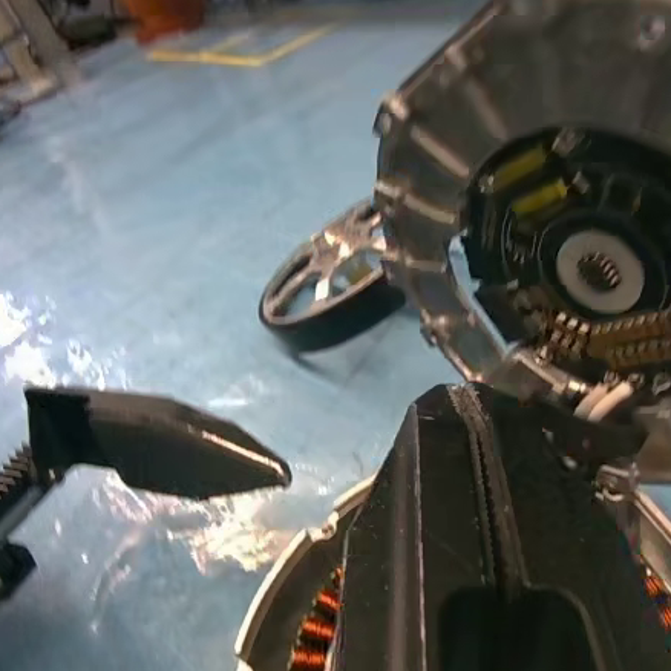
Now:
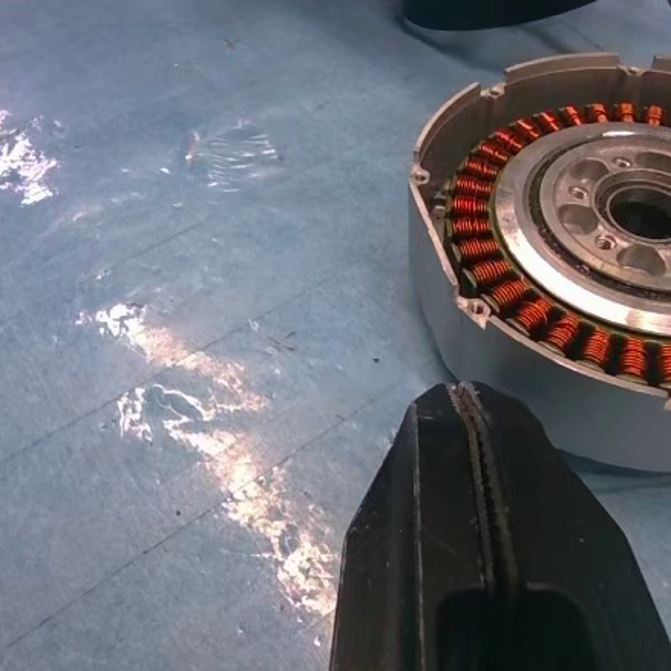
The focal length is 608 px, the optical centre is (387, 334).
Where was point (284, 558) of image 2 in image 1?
out of view
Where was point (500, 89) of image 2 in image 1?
[332, 523]
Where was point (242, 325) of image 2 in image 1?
out of view
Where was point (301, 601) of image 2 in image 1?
out of view
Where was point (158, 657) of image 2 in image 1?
out of view
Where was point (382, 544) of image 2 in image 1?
on the gripper
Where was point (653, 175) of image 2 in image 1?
hidden
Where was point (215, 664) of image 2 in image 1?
out of view
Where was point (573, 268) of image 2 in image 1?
out of view
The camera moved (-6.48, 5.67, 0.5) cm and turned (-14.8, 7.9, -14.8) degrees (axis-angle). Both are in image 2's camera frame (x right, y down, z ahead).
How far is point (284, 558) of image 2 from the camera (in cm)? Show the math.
Same point in image 1: out of view, so can't triangulate
Estimated depth ≈ 10.8 cm
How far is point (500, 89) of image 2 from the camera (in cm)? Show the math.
Same point in image 1: (332, 523)
Lens distortion: small
With the camera's turn undone = (332, 523) rotated by (14.8, -7.9, 14.8) degrees = (224, 334)
Shift in x = 224 - 500 = -276 px
Pixels from centre = 224 - 387 = -163 px
Depth = (focal length · move right - pixels from centre · move ahead) / shift = (608 · (-6.48) - (-163) · 0.5) / (-276) = (-3939.84 - (-81.5)) / (-276) = -3858.34 / (-276) = 14.0 cm
